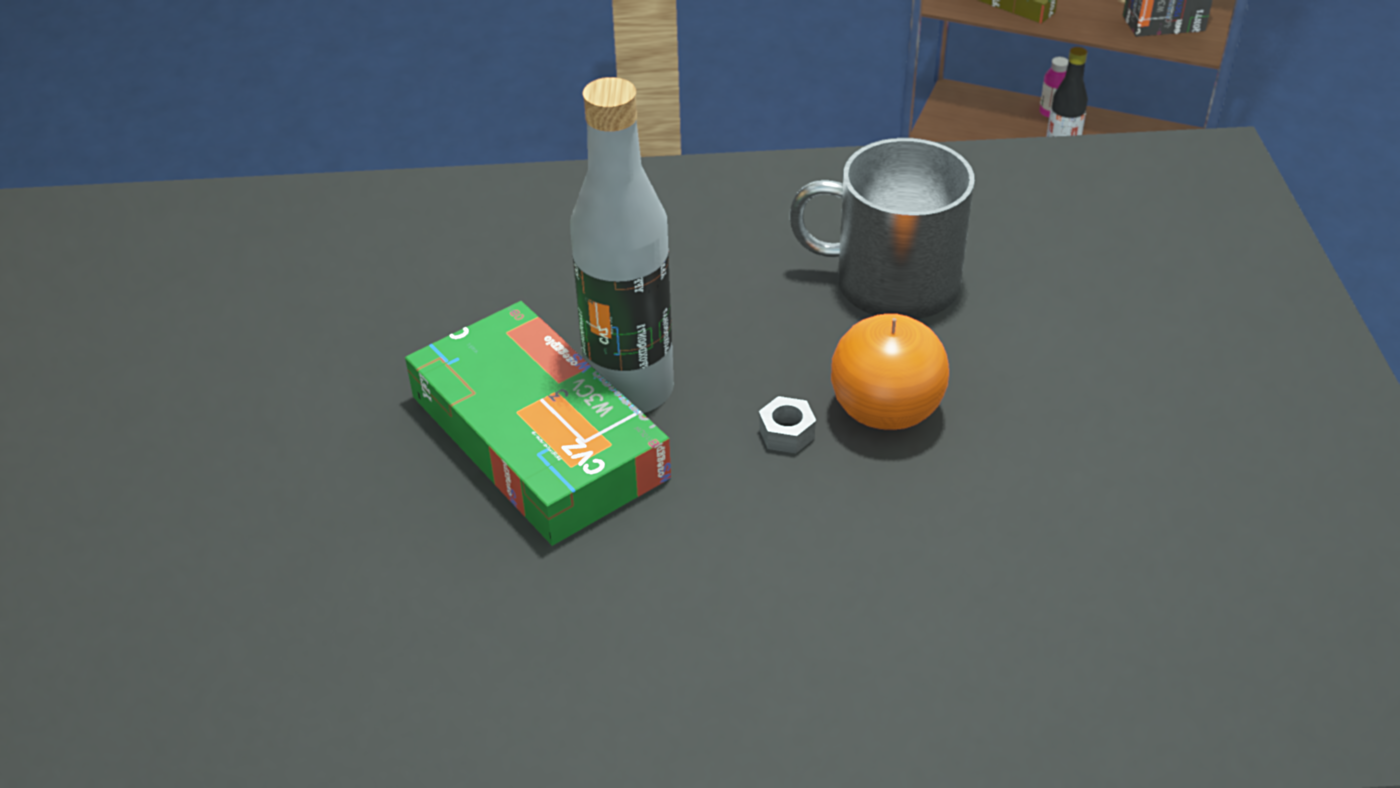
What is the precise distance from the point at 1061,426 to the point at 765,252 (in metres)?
0.265

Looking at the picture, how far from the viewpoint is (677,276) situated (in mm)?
1128

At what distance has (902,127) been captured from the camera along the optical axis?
281.2cm

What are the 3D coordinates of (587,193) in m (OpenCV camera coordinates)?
(-0.067, -0.120, 0.923)

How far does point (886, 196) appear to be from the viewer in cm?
111.9

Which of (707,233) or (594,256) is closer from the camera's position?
(594,256)

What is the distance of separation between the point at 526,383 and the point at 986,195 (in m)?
0.415

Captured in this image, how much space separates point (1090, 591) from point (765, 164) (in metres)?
0.471

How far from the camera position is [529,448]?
952 mm

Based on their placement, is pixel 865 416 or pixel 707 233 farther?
pixel 707 233

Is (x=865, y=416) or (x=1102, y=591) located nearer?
(x=1102, y=591)

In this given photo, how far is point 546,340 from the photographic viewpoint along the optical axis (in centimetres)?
102.4

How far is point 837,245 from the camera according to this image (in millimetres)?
1107

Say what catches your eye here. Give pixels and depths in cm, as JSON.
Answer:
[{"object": "bottle", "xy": [622, 254], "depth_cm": 93.1}, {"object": "nut", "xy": [787, 435], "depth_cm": 98.6}]

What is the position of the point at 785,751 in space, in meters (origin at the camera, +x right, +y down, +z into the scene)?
(0.046, 0.193, 0.835)

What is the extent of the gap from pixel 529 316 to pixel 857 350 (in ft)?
0.743

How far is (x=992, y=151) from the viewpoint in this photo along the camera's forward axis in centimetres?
123.4

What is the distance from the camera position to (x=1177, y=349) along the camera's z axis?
3.482 ft
